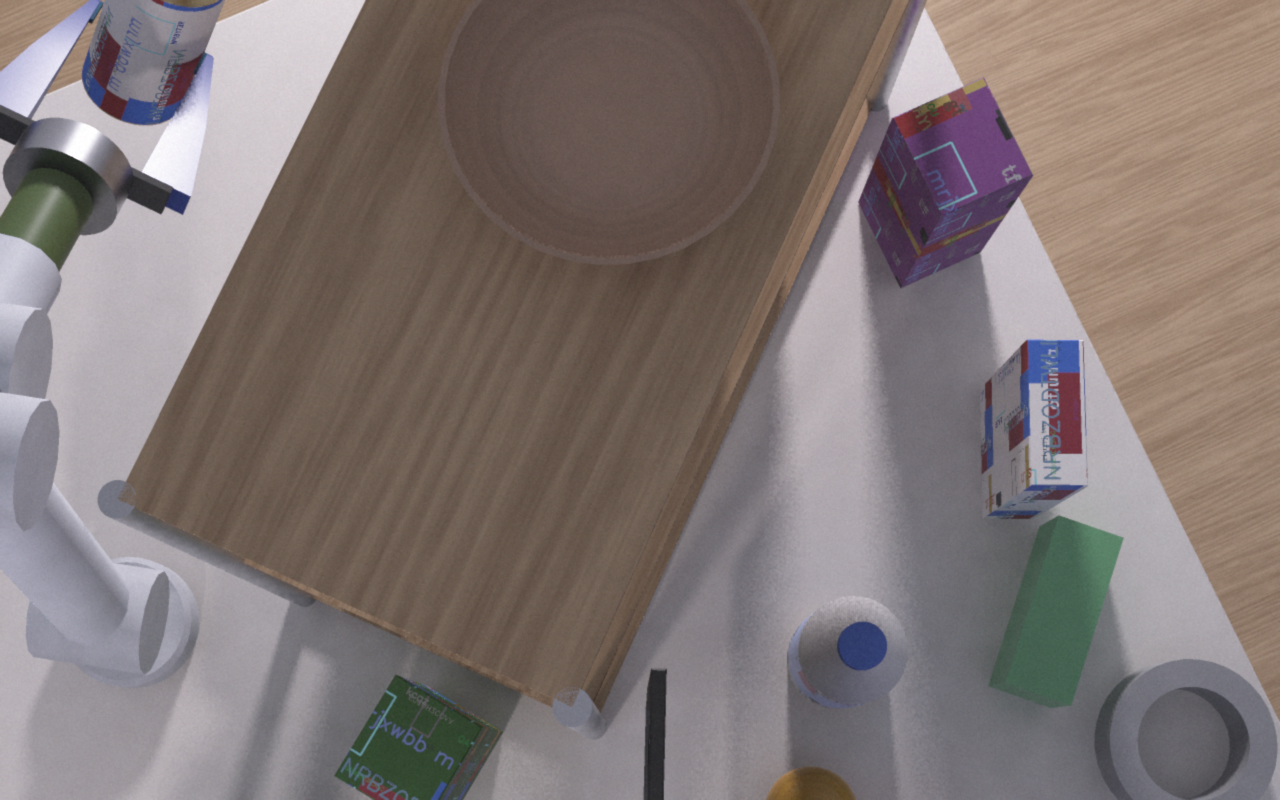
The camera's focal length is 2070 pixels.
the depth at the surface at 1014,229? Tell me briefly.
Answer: 1.51 m.
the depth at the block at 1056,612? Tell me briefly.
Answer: 1.39 m.
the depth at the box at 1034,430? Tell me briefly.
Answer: 1.30 m.
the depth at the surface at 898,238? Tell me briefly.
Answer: 1.44 m.
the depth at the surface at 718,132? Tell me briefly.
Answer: 0.95 m.
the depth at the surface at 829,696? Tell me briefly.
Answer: 1.33 m.
